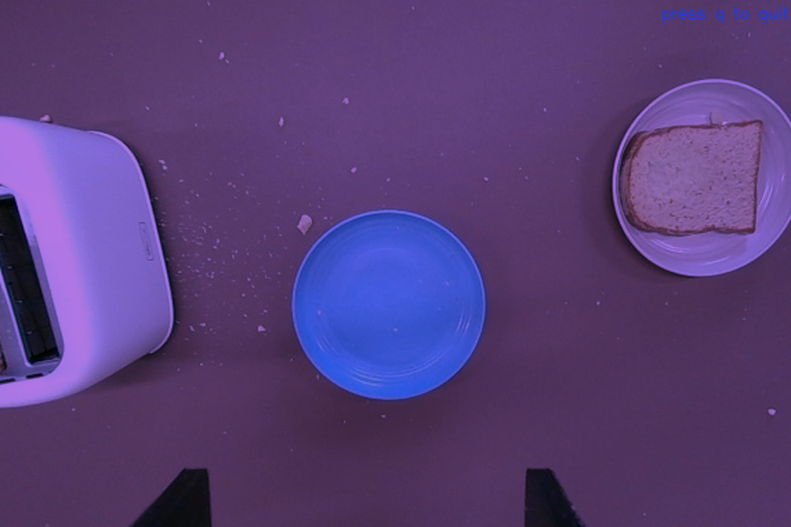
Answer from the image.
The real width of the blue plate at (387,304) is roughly 200 mm.
